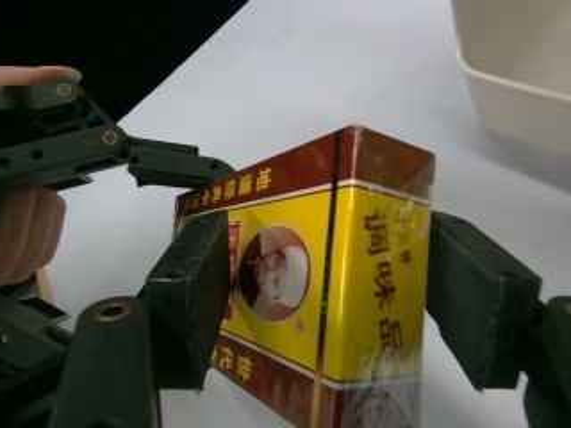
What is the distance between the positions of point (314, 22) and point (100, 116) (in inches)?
12.08

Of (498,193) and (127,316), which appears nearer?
(127,316)

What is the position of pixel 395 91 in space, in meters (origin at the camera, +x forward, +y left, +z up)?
(0.276, -0.079, 0.088)

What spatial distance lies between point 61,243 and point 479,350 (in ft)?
1.299

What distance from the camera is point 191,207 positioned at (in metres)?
0.152

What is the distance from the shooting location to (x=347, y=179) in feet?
0.275

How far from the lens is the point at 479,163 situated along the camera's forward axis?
0.213 m

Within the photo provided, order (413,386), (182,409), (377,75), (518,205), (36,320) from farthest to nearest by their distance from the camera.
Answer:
(377,75) → (182,409) → (518,205) → (36,320) → (413,386)

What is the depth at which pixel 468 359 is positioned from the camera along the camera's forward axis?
7.6 centimetres

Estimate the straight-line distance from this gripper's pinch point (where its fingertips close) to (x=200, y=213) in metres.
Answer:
0.051

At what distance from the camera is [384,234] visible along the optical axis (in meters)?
0.088

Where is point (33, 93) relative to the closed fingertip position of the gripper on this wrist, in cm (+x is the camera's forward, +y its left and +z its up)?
(1.6, 9.4, 4.6)

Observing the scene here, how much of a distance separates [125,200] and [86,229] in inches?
1.89

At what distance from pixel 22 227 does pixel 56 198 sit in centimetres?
2.4

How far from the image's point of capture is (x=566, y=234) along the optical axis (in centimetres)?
17.2

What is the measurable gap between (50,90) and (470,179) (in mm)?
198

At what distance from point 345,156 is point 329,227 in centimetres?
1.7

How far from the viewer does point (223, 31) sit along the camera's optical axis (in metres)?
0.475

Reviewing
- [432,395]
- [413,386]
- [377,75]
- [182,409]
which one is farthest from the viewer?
[377,75]

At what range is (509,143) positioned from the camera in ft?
0.689

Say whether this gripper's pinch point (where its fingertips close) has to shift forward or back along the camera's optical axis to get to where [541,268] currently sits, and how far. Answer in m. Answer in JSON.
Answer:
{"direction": "forward", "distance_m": 0.058}

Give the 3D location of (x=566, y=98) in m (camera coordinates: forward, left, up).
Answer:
(0.151, -0.112, 0.046)

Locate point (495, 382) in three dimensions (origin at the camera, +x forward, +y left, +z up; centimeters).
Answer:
(7.2, -3.9, -3.2)

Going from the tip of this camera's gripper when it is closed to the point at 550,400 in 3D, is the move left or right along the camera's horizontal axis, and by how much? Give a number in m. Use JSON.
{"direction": "right", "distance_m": 0.033}

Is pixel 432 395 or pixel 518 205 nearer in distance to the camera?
pixel 432 395

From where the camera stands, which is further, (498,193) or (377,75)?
(377,75)

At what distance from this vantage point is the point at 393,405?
8.6 cm
